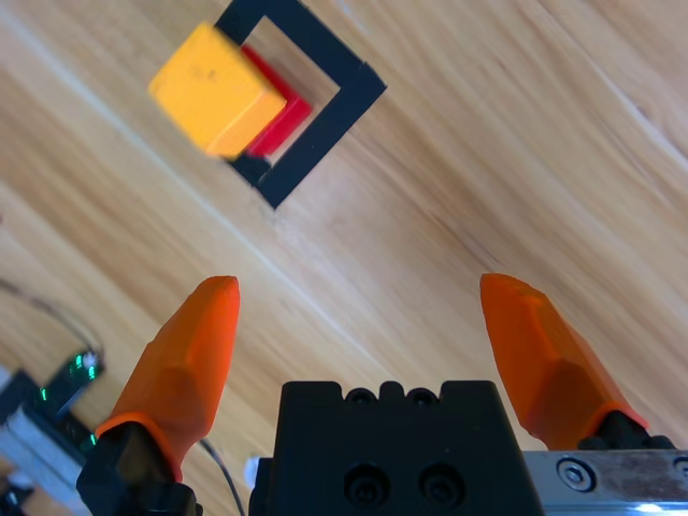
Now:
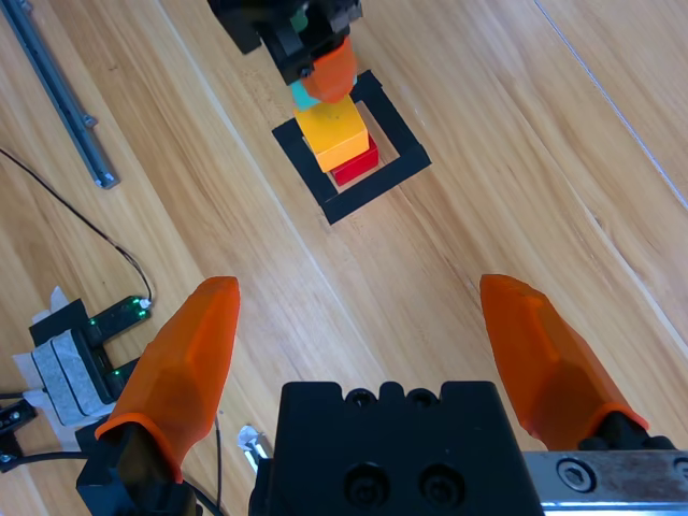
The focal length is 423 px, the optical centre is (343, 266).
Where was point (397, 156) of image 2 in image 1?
[336, 89]
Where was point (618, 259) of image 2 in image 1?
[677, 160]
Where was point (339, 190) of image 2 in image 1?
[271, 161]
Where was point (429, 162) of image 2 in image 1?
[383, 87]
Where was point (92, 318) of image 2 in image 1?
[42, 386]
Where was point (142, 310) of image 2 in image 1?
[90, 367]
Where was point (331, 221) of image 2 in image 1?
[274, 205]
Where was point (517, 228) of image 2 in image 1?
[525, 151]
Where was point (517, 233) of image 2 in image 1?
[527, 159]
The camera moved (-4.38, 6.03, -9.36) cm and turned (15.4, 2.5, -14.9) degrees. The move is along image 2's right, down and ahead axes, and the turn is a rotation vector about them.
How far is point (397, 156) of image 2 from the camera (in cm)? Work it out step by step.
In image 1: (336, 89)
Lens distortion: small
With the camera's turn undone = (336, 89) rotated by (-15.4, -2.5, 14.9) degrees = (347, 212)
Shift in y = 212 - 156 = 56 px
Pixels from centre = 212 - 266 = -54 px
Depth = (focal length · move down - pixels from centre · move ahead) / shift = (423 · 6.03 - (-54) · (-9.36)) / 56 = (2550.69 - 505.44) / 56 = 2045.25 / 56 = 36.5 cm
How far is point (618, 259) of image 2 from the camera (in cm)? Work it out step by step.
In image 1: (677, 160)
Lens distortion: small
With the camera's turn undone = (677, 160) rotated by (-15.4, -2.5, 14.9) degrees = (648, 359)
Shift in y = 359 - 259 = 100 px
Pixels from centre = 359 - 266 = 93 px
Depth = (focal length · move down - pixels from centre · move ahead) / shift = (423 · 6.03 - 93 · (-9.36)) / 100 = (2550.69 - (-870.48)) / 100 = 3421.17 / 100 = 34.2 cm
